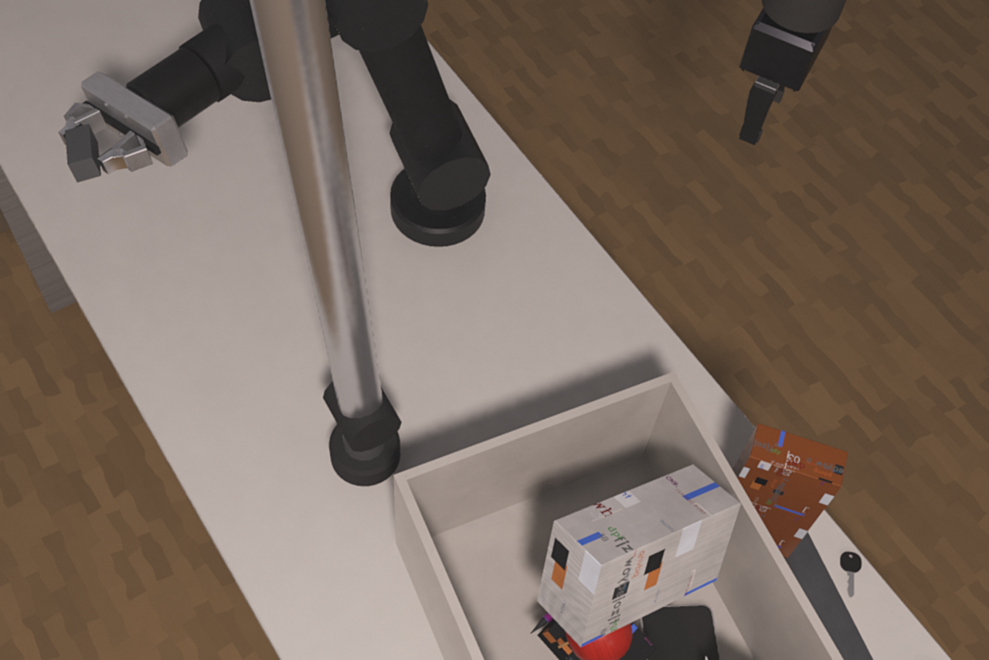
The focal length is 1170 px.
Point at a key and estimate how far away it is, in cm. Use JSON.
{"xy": [851, 568], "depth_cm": 125.1}
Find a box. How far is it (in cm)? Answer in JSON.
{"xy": [789, 481], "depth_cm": 112.1}
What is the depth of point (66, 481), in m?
2.011
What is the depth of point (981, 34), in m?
2.734
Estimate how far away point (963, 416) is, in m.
2.187
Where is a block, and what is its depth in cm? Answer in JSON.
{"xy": [83, 153], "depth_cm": 114.0}
